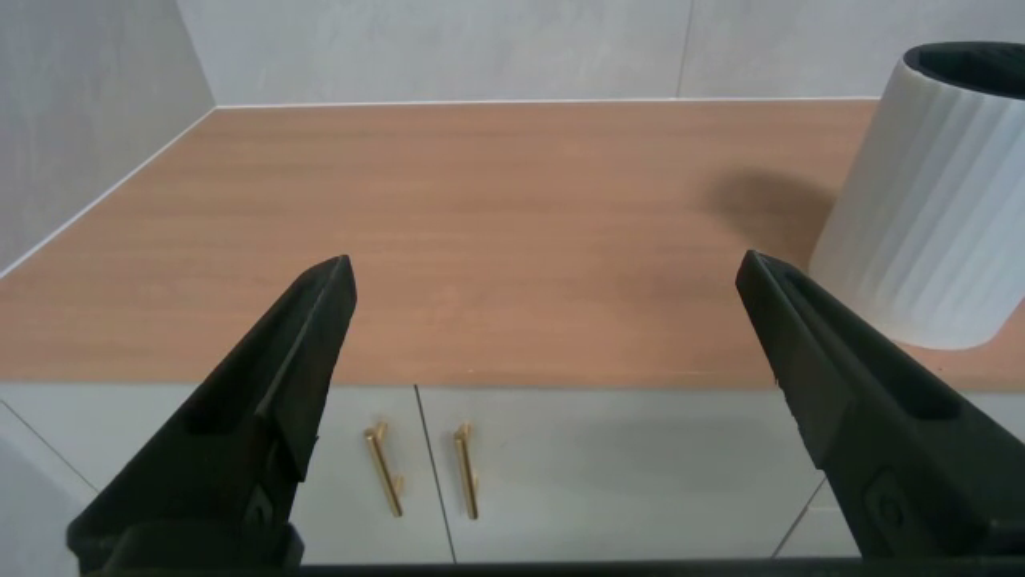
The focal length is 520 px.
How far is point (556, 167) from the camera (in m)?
0.694
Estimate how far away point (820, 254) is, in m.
0.469
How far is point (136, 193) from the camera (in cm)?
66.9
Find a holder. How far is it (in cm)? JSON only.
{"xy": [937, 193], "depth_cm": 35.6}
